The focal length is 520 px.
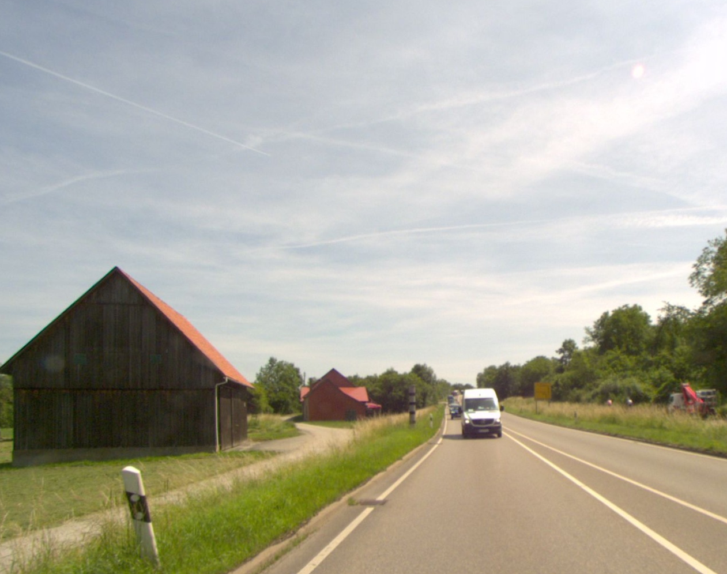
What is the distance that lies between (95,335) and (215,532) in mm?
29857

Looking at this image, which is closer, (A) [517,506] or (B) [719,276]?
(A) [517,506]

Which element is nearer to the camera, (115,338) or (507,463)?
(507,463)

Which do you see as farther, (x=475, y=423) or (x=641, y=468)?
(x=475, y=423)

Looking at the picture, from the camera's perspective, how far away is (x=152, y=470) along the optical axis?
26065mm

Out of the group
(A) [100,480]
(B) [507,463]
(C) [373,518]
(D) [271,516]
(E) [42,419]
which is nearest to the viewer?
(D) [271,516]

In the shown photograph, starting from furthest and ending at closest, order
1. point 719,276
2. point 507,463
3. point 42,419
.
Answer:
1. point 719,276
2. point 42,419
3. point 507,463

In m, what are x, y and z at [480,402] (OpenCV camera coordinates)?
(6.59, 6.31, 28.23)

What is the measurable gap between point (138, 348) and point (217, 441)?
22.1 feet

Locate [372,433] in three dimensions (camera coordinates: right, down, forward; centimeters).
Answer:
(46, 669, 2390)

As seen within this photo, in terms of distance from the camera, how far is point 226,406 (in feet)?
115

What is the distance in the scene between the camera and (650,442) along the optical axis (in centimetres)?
1776

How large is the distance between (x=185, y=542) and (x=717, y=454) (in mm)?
13826

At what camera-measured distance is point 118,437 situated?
32.0m

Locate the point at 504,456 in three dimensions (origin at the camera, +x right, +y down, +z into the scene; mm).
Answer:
(4701, 5549, 16413)

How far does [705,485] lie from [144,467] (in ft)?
87.1

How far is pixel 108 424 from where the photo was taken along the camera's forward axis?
3220cm

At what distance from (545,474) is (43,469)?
28008 mm

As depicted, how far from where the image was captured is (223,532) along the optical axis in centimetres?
613

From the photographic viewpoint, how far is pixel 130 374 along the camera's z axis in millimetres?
32806

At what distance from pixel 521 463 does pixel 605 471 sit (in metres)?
3.01

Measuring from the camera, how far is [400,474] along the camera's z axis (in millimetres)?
12951

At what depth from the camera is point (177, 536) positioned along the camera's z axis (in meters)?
6.23
